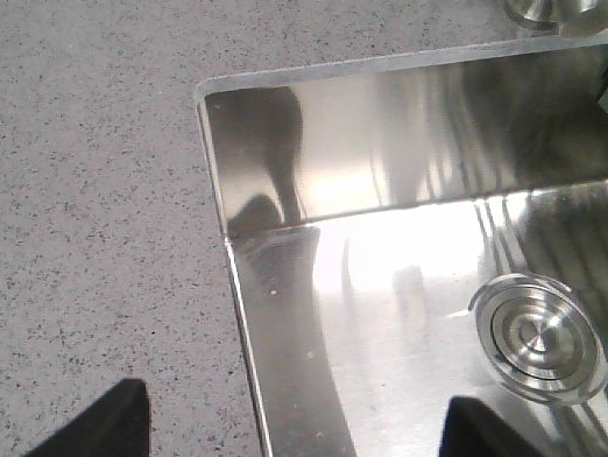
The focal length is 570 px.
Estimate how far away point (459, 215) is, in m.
0.62
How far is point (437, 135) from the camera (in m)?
0.55
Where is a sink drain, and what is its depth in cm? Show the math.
Location: (539, 338)
Endpoints: (510, 274), (567, 403)
Span in pixels = √((567 − 510)² + (403 − 274)²) = 141 px
Physical span ≈ 13.4 cm
Depth = focal length × physical span ÷ span in pixels = 570 × 13.4 ÷ 141 = 54.2 cm
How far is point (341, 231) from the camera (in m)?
0.61
